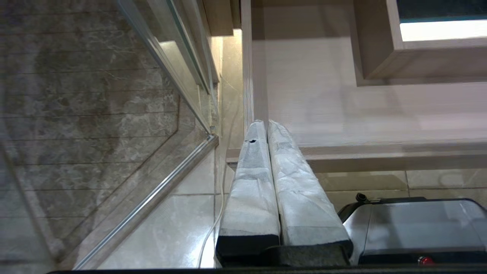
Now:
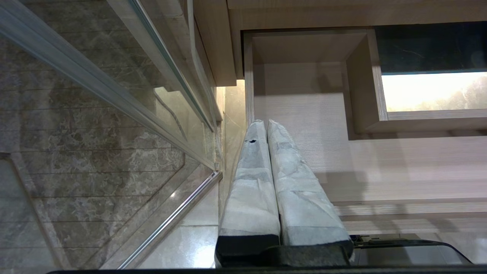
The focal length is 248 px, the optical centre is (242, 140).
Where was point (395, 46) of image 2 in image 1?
out of view
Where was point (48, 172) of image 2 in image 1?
[32, 139]
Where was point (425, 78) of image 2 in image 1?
[441, 23]
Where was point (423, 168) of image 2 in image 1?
[441, 116]
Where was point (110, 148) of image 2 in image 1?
[99, 114]
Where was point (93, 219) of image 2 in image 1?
[79, 187]
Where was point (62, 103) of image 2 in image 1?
[48, 67]
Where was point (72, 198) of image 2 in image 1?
[57, 165]
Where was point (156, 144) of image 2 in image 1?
[148, 109]
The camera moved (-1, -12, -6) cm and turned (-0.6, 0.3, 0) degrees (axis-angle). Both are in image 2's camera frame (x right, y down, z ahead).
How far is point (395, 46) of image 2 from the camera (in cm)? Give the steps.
Match in image 1: out of view, so can't triangulate
Depth ~ 66.3 cm
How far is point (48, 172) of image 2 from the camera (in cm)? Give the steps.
Match in image 1: (32, 139)
Lens distortion: small
Corrected for the turn = (32, 139) rotated by (0.6, -0.3, 0) degrees = (30, 136)
Shift in y = 136 - 172 = -36 px
Pixels from centre = 136 - 140 = -4 px
Depth = (focal length * move down - pixels from centre * move ahead) / shift = (248 * (-12) - (-4) * (-6)) / (-36) = (-2976 - 24) / (-36) = -3000 / (-36) = 83.3 cm
